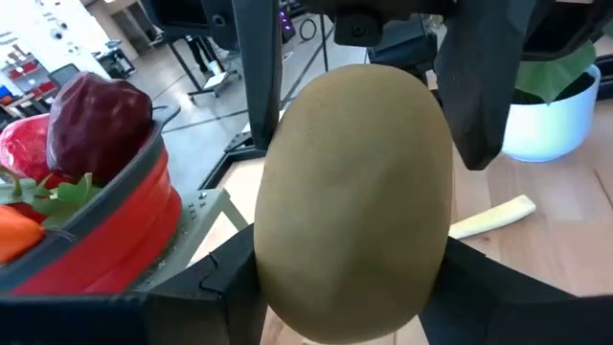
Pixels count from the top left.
| the maroon fruit at x=96, y=121 lateral position vs fingertips | left by 16.0 cm |
| end effector to the maroon fruit at x=96, y=121 axial | 11.8 cm |
| up/down move to align with the maroon fruit at x=96, y=121 (tool frame) | up by 1.7 cm |
